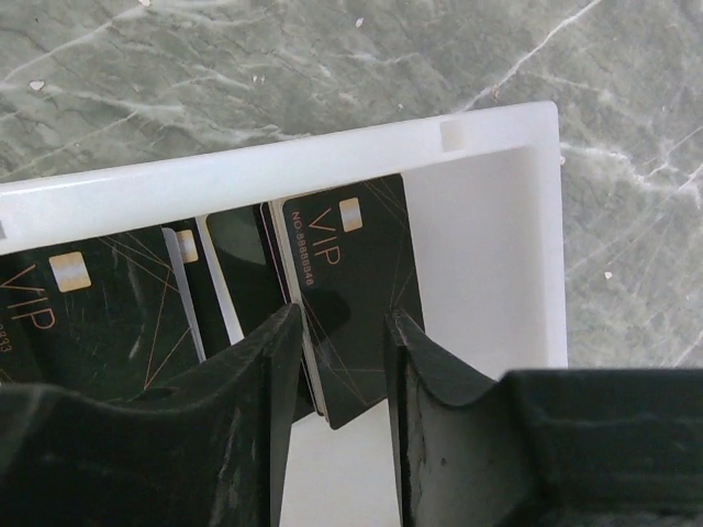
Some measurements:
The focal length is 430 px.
### From the camera's point of view, which is nearer: the surface at [269, 57] or the surface at [589, 317]?
the surface at [269, 57]

### Tell me the distance from the viewpoint to the surface at [666, 290]. Give it in cm.
around 26.1 cm

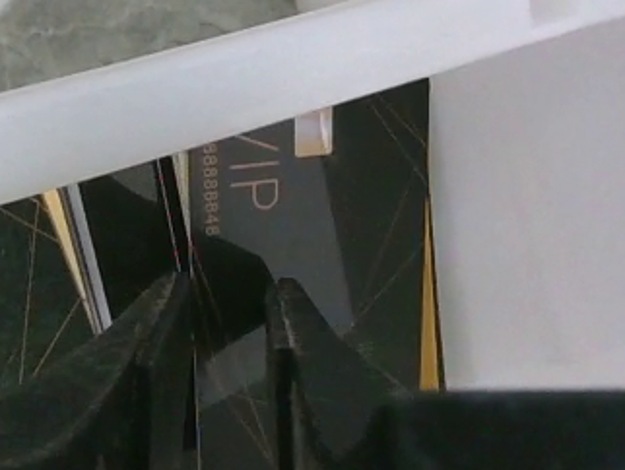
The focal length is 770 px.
### From the camera's point of view, which is nearer: the surface at [596, 55] or the surface at [416, 206]?
the surface at [596, 55]

### Tell me the distance from the viewpoint to the surface at [559, 247]. Give it in cm.
around 14.5 cm

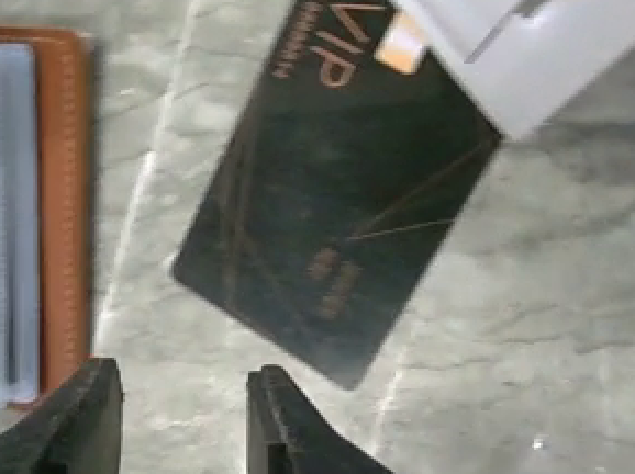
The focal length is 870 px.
### From the camera's point of view, which is nearer: the surface at [548, 202] or the surface at [546, 80]?
the surface at [546, 80]

### Tell me the distance from the viewpoint to the surface at [36, 400]. Give it in cm.
around 22.6 cm

